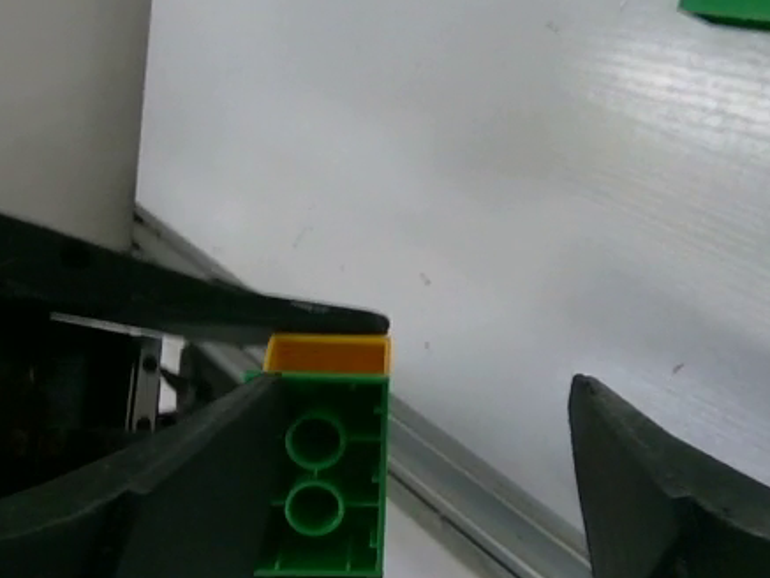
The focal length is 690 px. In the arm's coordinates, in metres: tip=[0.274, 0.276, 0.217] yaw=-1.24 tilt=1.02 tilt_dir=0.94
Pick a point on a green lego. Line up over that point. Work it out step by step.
Green lego: at (323, 474)
Spot straight below the gripper: (757, 313)
Offset right in the image ≈ -0.019 m
Offset up in the image ≈ -0.021 m
Image right, in the arm's axes = (cos(yaw), sin(yaw)) = (cos(-1.24), sin(-1.24)) = (0.325, -0.946)
Image up, in the arm's axes = (-sin(yaw), cos(yaw)) = (0.946, 0.325)
Move = offset right × image right + offset up × image up = -0.019 × (0.325, -0.946) + (-0.021) × (0.946, 0.325) = (-0.026, 0.011) m
New position = tip + move = (0.274, 0.276) + (-0.026, 0.011) = (0.248, 0.287) m
Distance to move = √((-0.026)² + 0.011²) = 0.028 m
Lined up to begin with (within 0.02 m)? 0.028 ≥ 0.02, so no
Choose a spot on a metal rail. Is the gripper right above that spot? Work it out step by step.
Metal rail: at (524, 526)
Spot straight below the gripper: (757, 313)
Offset right in the image ≈ -0.125 m
Offset up in the image ≈ -0.135 m
Image right, in the arm's axes = (cos(yaw), sin(yaw)) = (cos(-1.24), sin(-1.24)) = (0.325, -0.946)
Image up, in the arm's axes = (-sin(yaw), cos(yaw)) = (0.946, 0.325)
Move = offset right × image right + offset up × image up = -0.125 × (0.325, -0.946) + (-0.135) × (0.946, 0.325) = (-0.168, 0.074) m
New position = tip + move = (0.274, 0.276) + (-0.168, 0.074) = (0.106, 0.350) m
Distance to move = √((-0.168)² + 0.074²) = 0.184 m
Lined up (within 0.02 m)? 0.184 ≥ 0.02, so no
